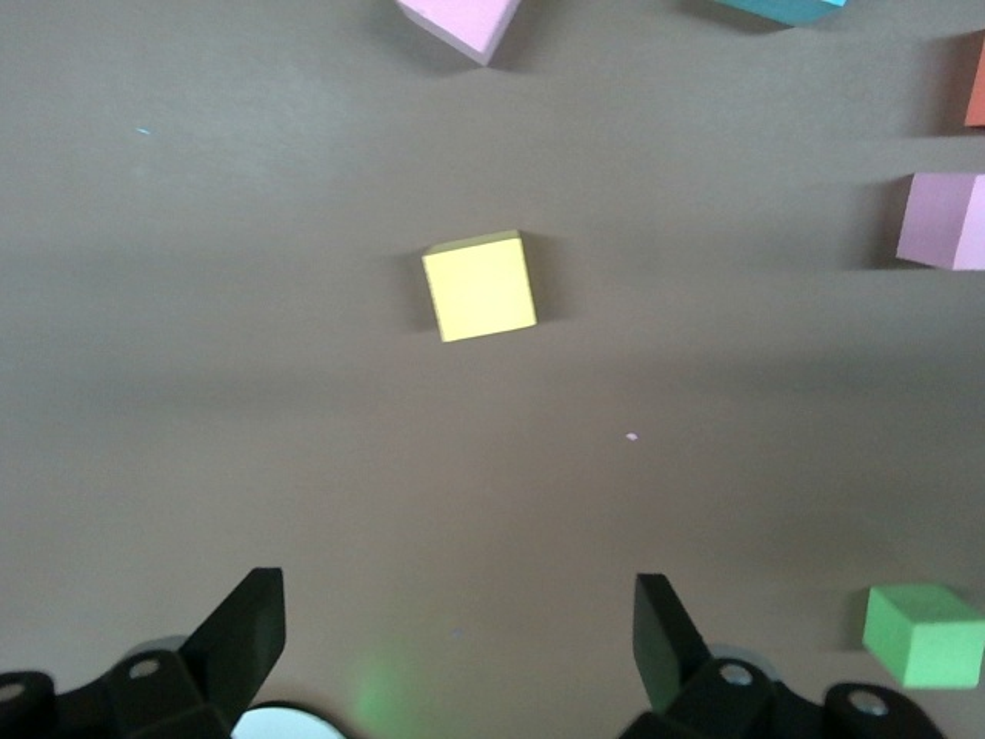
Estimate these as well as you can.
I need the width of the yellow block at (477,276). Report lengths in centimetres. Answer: 6.3 centimetres or so.
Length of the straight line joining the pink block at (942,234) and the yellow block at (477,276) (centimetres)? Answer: I'd say 31.2 centimetres.
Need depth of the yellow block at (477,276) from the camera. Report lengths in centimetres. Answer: I'd say 39.5 centimetres.
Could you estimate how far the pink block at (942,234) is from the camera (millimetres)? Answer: Depth: 395 millimetres.
